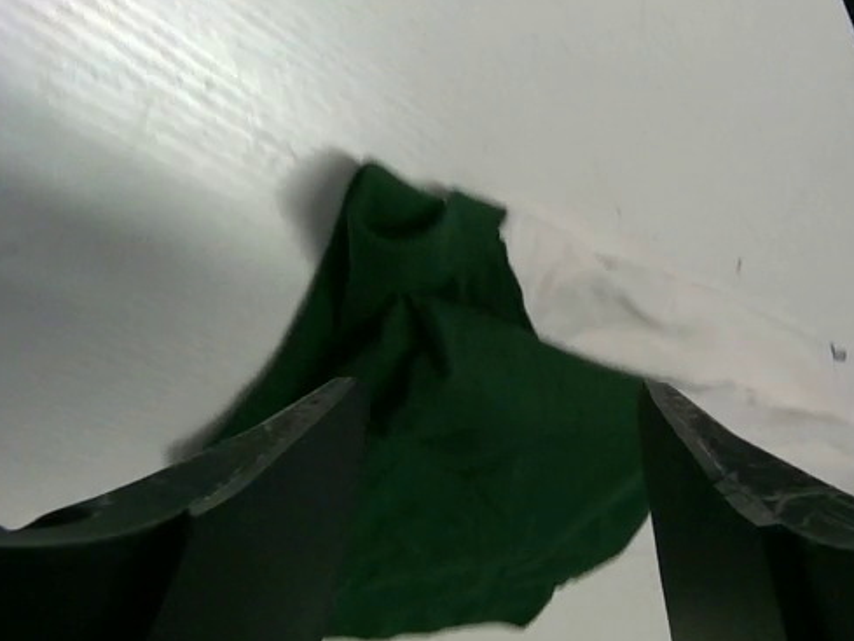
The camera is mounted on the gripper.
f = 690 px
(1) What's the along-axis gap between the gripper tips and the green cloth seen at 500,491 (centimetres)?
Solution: 6.2 cm along the approach axis.
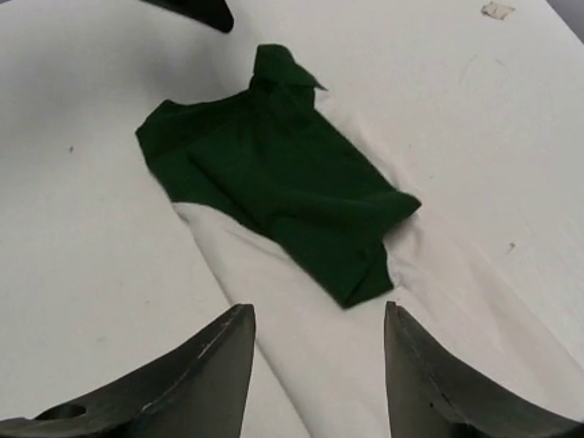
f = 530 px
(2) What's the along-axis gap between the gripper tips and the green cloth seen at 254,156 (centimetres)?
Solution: 26.6 cm along the approach axis.
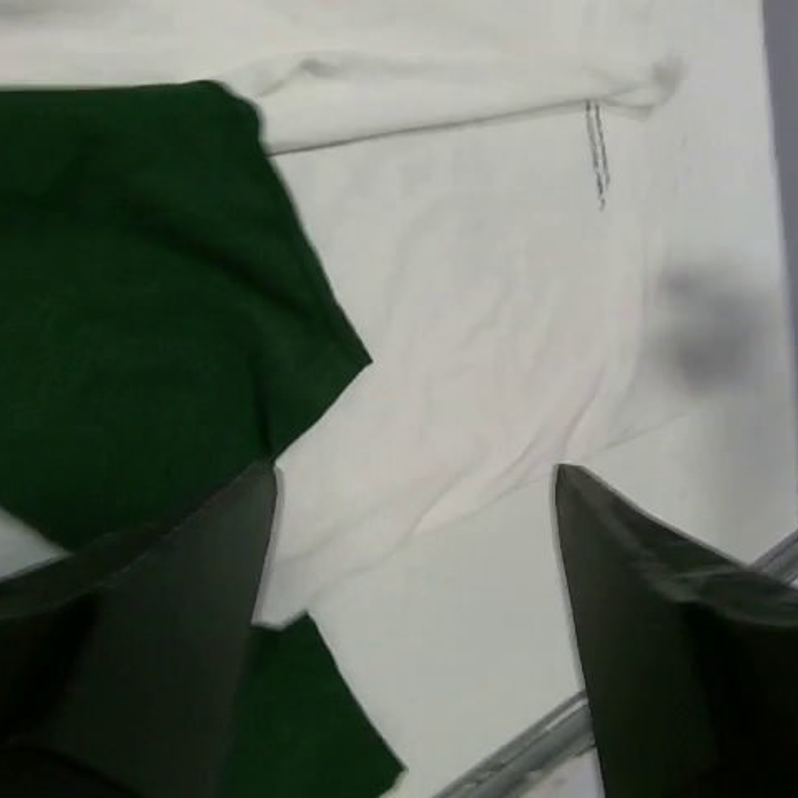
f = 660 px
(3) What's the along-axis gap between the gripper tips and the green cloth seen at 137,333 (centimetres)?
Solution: 12.3 cm along the approach axis.
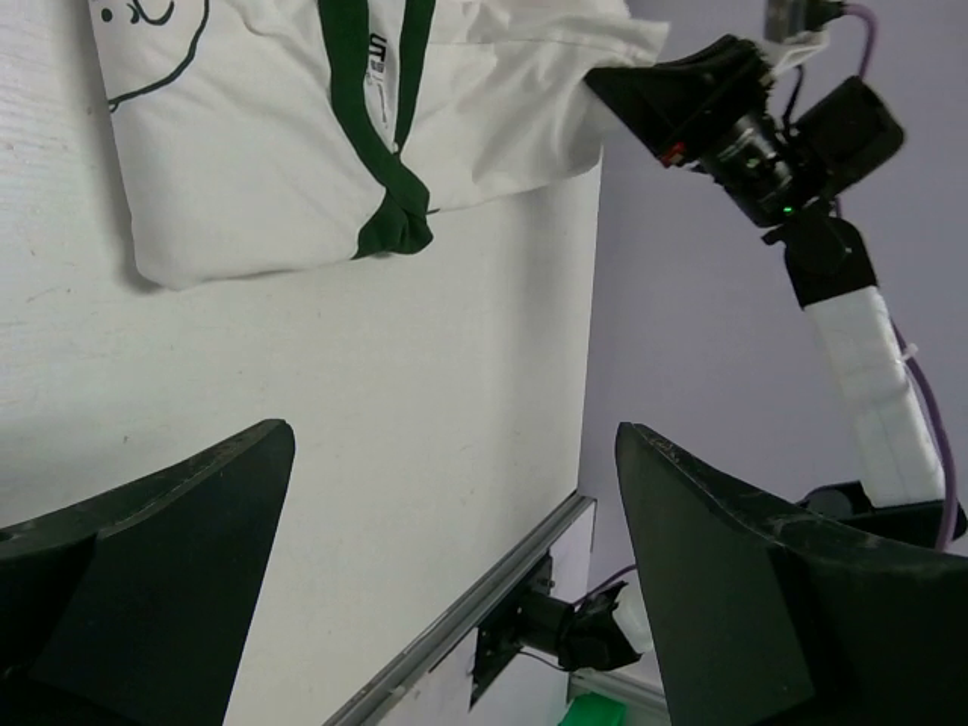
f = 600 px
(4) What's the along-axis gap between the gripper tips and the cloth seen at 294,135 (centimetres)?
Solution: 18.0 cm along the approach axis.
